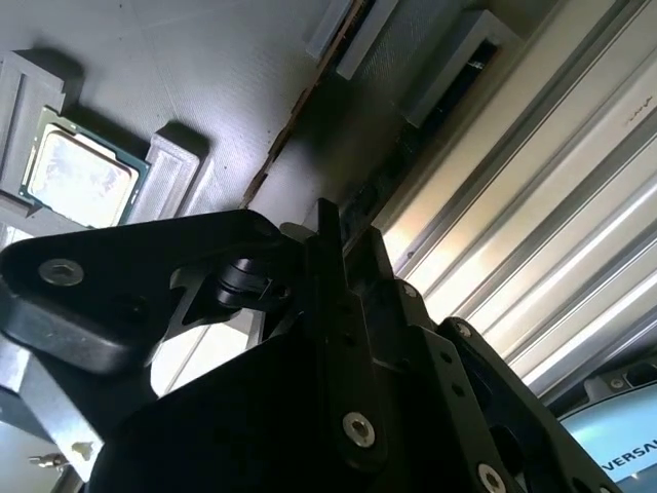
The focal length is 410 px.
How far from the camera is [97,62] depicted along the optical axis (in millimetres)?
135

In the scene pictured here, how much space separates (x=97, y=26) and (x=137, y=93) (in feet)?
0.074

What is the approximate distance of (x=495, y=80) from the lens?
0.469 feet

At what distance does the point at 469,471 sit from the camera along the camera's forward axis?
0.201 feet

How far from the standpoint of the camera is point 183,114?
5.65 inches

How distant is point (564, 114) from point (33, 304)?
0.169m

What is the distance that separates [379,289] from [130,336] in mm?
72

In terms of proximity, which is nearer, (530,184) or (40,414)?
(40,414)

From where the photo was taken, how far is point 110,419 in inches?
2.41

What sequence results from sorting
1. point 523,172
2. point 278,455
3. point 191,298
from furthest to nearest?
point 523,172 > point 191,298 > point 278,455

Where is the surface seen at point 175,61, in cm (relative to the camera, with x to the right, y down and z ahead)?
(-5.1, -6.2, 13.5)

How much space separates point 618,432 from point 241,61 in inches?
9.03

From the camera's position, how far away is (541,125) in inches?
5.93

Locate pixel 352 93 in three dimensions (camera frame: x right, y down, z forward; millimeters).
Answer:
(9, -53, 141)

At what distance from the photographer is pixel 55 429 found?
0.209ft

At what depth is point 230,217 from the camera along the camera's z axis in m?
0.110

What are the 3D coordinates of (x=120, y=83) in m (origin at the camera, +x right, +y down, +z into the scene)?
(-0.071, -0.056, 0.139)

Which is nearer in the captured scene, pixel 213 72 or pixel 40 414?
pixel 40 414

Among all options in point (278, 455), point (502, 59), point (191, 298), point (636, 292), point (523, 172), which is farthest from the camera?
point (636, 292)

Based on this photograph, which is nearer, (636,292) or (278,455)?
(278,455)

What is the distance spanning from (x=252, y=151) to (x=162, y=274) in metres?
0.081

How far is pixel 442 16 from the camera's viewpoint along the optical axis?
0.130m

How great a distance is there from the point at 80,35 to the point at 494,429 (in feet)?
0.550
